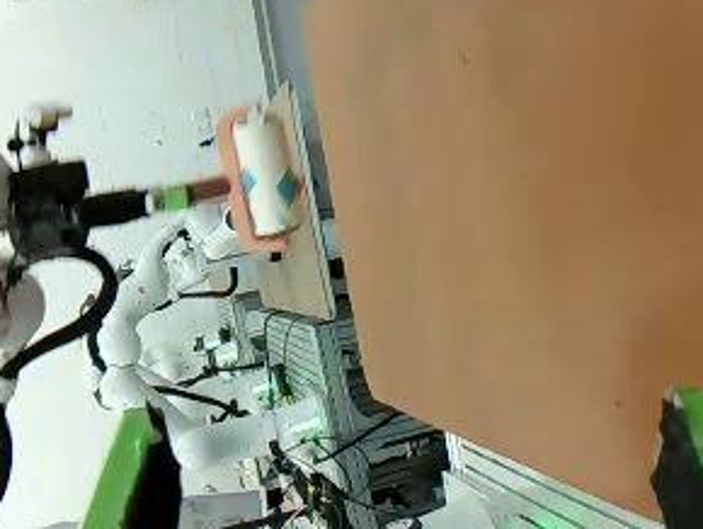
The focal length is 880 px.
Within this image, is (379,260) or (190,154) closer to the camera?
(379,260)

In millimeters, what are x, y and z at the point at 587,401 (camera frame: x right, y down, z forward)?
(182, 108, 660)

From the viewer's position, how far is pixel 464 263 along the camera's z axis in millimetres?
866

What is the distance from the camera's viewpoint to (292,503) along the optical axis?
282.7cm

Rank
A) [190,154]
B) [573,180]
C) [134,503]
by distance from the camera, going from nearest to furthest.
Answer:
1. [134,503]
2. [573,180]
3. [190,154]

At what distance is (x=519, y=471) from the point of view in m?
1.00

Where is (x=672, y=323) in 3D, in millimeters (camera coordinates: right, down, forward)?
(202, 40, 529)

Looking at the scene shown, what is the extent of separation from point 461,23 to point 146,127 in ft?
14.73

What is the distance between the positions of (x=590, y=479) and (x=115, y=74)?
4.77 metres

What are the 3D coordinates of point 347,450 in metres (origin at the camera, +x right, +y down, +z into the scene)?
(-0.013, 0.467, 2.182)

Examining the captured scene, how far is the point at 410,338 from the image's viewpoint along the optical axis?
1094mm

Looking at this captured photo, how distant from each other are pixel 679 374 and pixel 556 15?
0.27 meters

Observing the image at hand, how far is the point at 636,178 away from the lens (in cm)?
54.4

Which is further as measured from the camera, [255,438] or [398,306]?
[255,438]

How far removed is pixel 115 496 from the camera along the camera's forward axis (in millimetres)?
130

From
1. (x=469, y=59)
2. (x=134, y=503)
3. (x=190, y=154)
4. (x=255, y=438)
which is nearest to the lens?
(x=134, y=503)

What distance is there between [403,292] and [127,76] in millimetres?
4330

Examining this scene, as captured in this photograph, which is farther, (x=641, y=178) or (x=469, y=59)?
(x=469, y=59)

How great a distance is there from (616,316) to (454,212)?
0.989 feet

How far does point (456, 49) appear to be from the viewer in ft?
2.60

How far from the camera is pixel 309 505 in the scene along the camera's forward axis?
8.403 feet

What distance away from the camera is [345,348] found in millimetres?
2157

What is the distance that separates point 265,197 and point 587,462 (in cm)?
36.5
